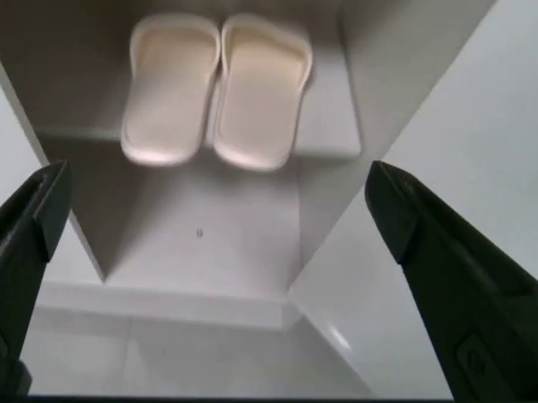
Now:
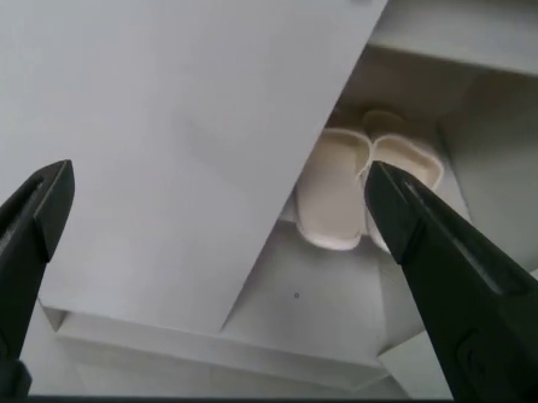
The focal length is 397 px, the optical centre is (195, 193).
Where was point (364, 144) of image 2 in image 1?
[212, 37]
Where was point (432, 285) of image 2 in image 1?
on the gripper
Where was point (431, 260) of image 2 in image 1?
on the gripper
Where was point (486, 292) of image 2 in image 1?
on the gripper
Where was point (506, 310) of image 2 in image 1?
on the gripper
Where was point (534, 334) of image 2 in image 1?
on the gripper
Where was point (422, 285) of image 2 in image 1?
on the gripper
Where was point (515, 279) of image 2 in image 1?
on the gripper
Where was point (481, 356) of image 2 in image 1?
on the gripper
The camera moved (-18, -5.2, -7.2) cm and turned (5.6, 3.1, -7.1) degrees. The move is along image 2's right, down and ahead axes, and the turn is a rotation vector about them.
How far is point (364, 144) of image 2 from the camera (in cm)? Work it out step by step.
In image 1: (212, 37)
Lens distortion: small
With the camera's turn undone = (212, 37) rotated by (-5.6, -3.1, 7.1) degrees = (206, 82)
Shift in x = 206 − 364 = -158 px
Pixels from centre = 206 − 195 = 11 px
Depth = (focal length × move right − pixels from centre × move ahead) / shift = (397 × (-18) − 11 × (-7.2)) / (-158) = (-7146 − (-79.2)) / (-158) = -7066.8 / (-158) = 44.7 cm
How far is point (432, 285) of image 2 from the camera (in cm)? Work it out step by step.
In image 1: it moves with the camera, so can't triangulate
Estimated depth ≈ 9.2 cm
